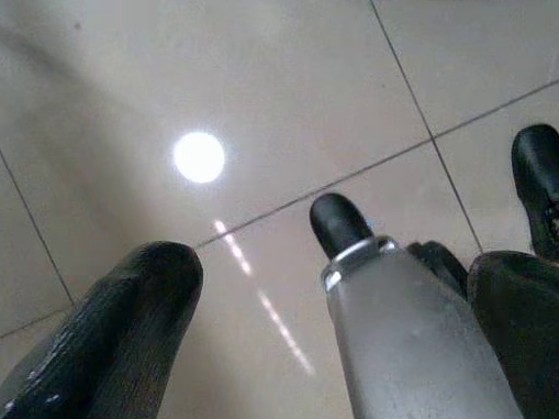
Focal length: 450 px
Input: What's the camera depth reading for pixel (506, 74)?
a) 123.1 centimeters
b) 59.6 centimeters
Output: b
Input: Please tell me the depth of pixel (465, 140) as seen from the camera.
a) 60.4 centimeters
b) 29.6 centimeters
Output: a
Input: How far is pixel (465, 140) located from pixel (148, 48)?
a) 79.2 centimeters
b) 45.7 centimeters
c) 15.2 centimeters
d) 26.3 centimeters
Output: b
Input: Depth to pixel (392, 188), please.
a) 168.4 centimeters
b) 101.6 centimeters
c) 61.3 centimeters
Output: c
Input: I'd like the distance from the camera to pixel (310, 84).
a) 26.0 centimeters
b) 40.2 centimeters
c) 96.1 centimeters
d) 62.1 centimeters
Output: d
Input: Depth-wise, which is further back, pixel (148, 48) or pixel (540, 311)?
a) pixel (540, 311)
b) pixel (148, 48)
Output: b
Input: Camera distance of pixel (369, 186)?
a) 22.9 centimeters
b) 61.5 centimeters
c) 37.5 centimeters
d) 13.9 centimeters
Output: b
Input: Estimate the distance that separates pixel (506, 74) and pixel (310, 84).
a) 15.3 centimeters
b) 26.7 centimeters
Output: b
